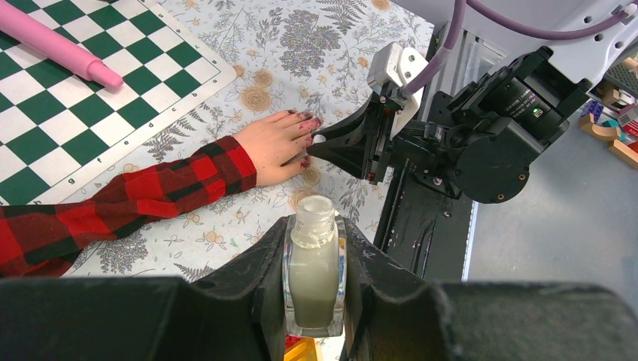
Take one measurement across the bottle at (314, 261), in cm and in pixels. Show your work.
Real size ~ 5.1 cm
Opposite edges: (314, 195), (314, 337)
Apparent size = 337 - 195 = 142 px
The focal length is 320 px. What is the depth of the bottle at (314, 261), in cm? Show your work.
Distance from the camera = focal length * real size / apparent size = 320 * 5.1 / 142 = 11.5 cm
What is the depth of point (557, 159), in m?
0.618
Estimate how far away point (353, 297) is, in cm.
9.0
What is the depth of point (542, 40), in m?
0.298
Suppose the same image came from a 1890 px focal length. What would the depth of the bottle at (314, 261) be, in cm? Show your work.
Distance from the camera = focal length * real size / apparent size = 1890 * 5.1 / 142 = 67.9 cm
